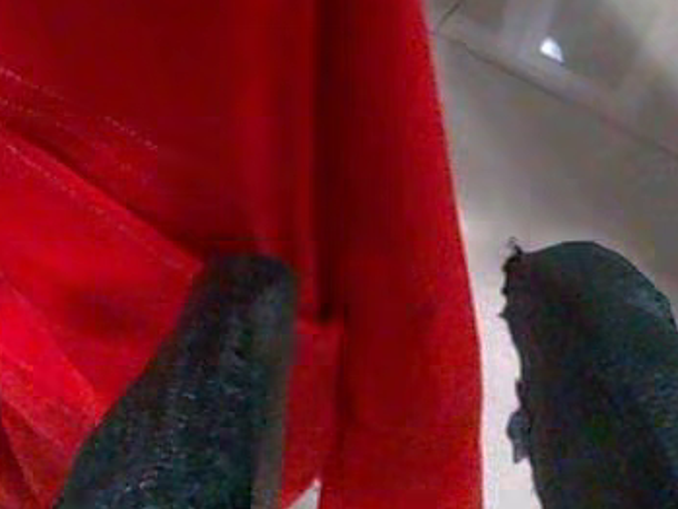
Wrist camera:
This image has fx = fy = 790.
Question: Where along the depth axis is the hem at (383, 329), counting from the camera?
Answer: Roughly 11.3 centimetres from the viewpoint.

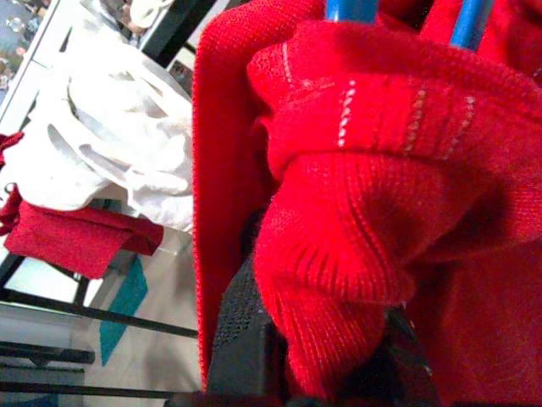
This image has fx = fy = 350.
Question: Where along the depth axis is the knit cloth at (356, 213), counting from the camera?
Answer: Roughly 4.8 centimetres from the viewpoint.

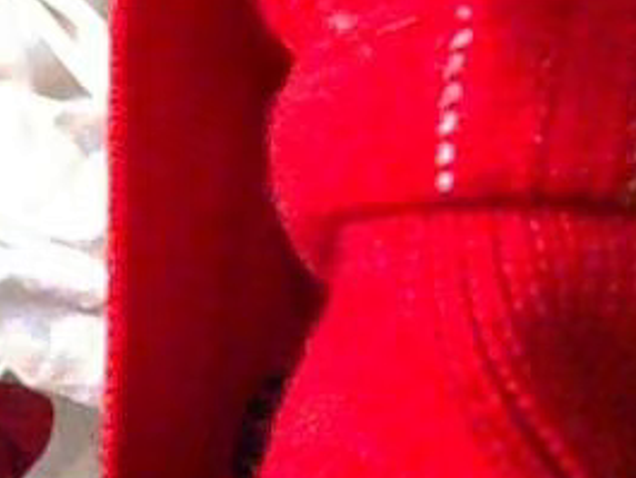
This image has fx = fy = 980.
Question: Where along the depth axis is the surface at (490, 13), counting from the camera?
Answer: Roughly 5.3 centimetres from the viewpoint.

